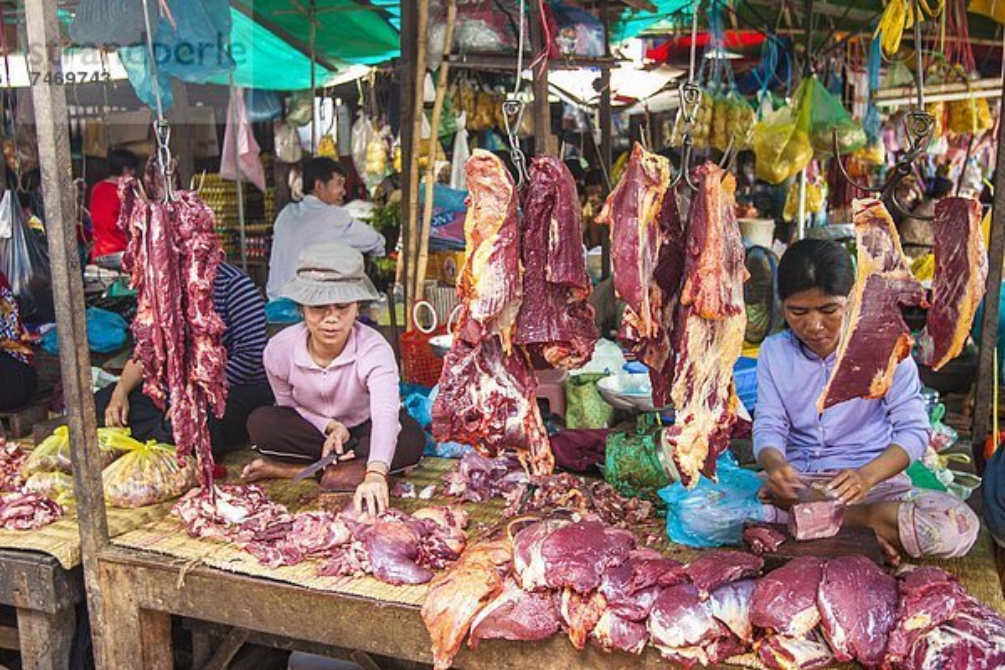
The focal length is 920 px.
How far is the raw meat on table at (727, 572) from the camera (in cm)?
277.7
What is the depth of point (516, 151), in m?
2.619
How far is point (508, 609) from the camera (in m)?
2.764
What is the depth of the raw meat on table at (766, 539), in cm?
299.6
